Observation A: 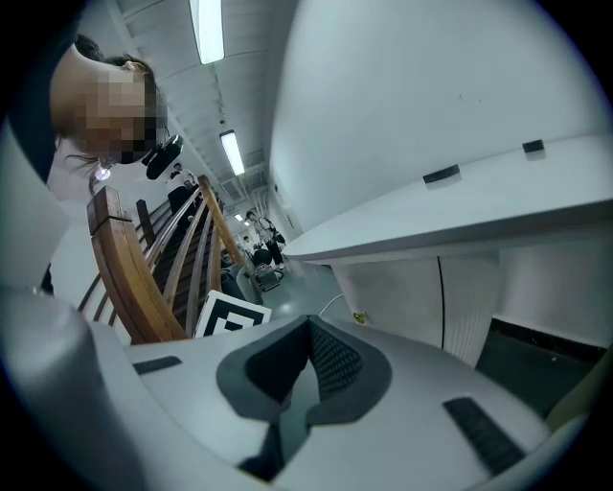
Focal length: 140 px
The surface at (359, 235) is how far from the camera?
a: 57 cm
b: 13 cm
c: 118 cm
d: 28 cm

b

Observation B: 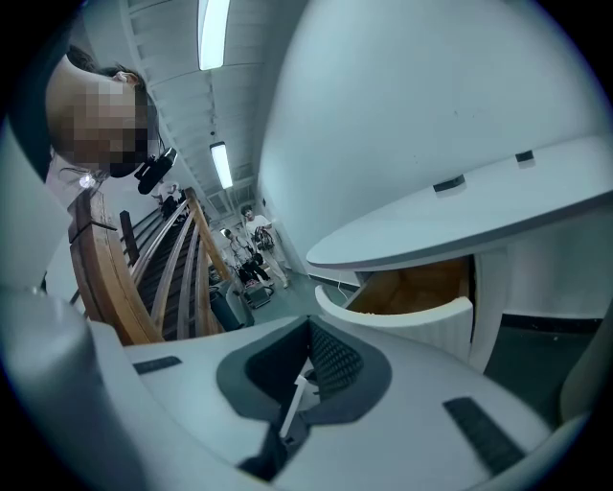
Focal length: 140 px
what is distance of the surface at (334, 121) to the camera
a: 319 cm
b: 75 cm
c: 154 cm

b

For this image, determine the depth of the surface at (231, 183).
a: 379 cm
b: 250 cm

b

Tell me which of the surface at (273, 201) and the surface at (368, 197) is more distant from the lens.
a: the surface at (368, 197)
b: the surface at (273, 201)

b

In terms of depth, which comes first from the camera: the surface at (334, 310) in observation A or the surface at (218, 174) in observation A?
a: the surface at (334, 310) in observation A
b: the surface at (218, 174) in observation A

a

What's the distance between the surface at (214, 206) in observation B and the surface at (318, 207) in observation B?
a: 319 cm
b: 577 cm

a

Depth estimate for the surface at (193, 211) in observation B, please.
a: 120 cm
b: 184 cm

b

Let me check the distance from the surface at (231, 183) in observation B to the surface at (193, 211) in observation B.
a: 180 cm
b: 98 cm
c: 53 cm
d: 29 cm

b

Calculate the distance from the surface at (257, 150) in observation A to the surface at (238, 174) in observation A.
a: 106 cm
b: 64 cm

b

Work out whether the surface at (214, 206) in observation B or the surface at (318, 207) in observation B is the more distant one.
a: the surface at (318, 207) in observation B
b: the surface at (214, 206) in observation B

b

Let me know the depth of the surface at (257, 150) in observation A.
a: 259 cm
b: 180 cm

a

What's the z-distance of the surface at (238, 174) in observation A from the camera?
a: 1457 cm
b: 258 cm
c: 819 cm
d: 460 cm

b

